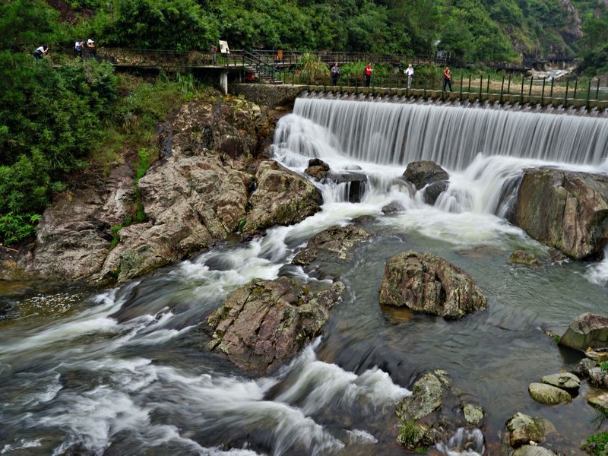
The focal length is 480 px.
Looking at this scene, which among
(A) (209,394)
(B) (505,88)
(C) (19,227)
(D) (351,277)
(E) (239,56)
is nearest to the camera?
(A) (209,394)

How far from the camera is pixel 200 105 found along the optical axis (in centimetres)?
2345

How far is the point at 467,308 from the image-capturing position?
11.8 m

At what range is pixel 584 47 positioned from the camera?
73.0 meters

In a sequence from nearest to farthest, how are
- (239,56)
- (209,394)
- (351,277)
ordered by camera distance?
1. (209,394)
2. (351,277)
3. (239,56)

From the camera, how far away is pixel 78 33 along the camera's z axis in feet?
88.0

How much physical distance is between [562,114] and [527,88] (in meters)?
24.4

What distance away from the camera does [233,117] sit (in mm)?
23244

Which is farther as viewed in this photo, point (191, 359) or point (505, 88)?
point (505, 88)

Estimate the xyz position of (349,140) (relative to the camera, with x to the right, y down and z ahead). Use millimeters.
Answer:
(2299, -4407, 24290)

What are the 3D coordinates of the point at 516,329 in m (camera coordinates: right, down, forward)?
(4.88, 2.33, 11.23)

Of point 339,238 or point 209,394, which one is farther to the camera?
point 339,238

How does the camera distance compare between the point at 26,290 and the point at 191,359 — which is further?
the point at 26,290

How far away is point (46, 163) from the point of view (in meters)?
17.3

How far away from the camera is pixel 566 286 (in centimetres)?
1309

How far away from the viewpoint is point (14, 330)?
40.8 ft

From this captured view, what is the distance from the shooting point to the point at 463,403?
8705 millimetres

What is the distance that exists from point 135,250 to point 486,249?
37.0 feet

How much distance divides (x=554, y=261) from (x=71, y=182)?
16905 millimetres

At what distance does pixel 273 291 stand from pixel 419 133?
533 inches

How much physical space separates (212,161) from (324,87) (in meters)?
9.37

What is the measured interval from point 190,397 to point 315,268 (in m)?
5.99

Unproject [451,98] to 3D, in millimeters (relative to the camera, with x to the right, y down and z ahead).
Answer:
(6962, -6145, 23072)
